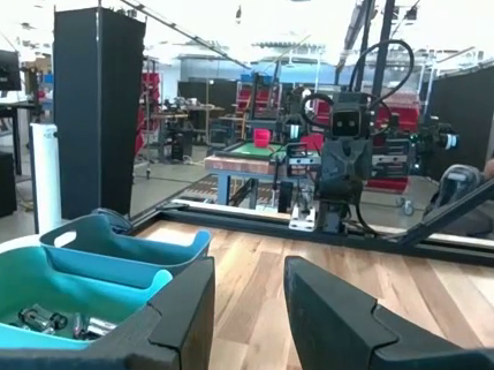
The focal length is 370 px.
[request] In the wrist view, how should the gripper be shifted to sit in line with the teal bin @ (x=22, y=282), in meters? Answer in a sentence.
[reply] Adjust 0.236 meters left and 0.167 meters down.
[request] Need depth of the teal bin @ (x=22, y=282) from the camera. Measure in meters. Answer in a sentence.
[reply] The depth is 0.421 meters.
